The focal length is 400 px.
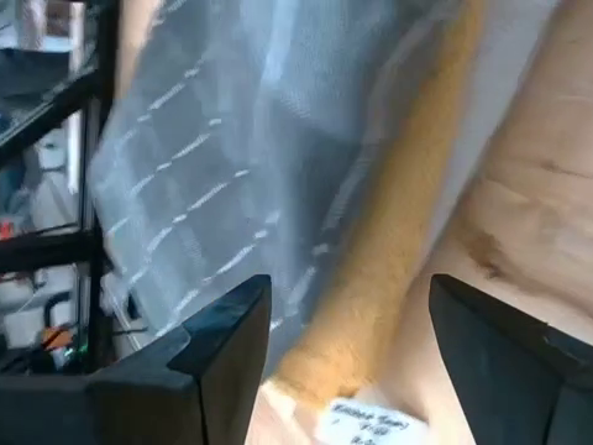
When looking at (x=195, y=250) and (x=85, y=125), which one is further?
(x=85, y=125)

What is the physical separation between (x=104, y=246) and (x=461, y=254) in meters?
0.49

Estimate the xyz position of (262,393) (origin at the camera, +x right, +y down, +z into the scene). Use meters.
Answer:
(-0.025, 0.126, 0.295)

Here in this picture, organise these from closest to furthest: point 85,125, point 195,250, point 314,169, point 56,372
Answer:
point 314,169, point 195,250, point 85,125, point 56,372

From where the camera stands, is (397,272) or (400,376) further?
(400,376)

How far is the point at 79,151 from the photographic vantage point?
0.50 metres

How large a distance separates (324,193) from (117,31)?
0.41m

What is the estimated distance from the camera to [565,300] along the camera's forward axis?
0.458ft

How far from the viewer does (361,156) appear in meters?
0.13

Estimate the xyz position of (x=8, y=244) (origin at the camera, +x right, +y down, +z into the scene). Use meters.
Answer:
(-0.348, 0.026, 0.498)

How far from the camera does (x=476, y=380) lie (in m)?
0.08

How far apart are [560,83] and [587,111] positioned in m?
0.01

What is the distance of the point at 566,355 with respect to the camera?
0.06 m

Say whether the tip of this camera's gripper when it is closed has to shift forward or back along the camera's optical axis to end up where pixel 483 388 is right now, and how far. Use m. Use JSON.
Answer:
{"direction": "back", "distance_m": 0.033}

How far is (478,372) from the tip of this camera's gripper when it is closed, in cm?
3.9

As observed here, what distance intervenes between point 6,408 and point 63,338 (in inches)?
28.89

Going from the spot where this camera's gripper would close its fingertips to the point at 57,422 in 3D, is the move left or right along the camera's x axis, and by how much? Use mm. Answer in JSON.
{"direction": "left", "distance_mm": 37}

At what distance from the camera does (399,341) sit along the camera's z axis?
0.20 m

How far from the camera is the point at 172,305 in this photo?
0.593ft

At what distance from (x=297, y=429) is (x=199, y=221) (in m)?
0.17

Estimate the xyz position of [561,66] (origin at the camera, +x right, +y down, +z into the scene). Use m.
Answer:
(0.093, -0.055, 0.133)

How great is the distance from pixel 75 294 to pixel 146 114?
0.48m

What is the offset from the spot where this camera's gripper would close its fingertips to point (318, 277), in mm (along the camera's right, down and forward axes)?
(-9, 0, 26)

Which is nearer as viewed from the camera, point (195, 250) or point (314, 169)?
point (314, 169)

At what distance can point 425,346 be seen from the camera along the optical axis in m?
0.18

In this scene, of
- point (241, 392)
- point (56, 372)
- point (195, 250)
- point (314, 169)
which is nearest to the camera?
point (241, 392)

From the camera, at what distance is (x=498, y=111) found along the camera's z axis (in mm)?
148
